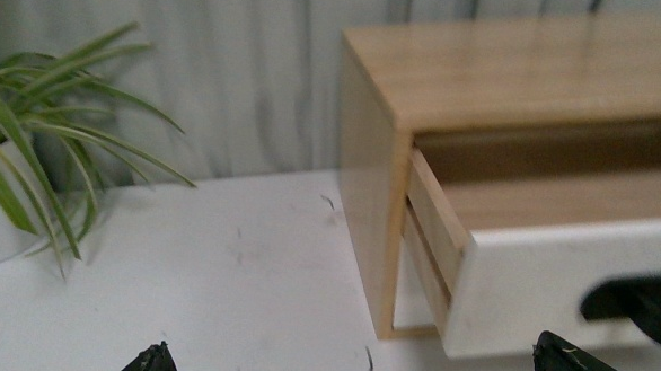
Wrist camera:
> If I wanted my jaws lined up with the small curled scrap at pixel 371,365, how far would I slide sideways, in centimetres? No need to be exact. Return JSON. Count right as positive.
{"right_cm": 5}
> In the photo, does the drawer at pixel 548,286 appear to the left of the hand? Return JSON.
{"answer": false}
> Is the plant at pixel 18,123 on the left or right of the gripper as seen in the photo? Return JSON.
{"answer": "left"}
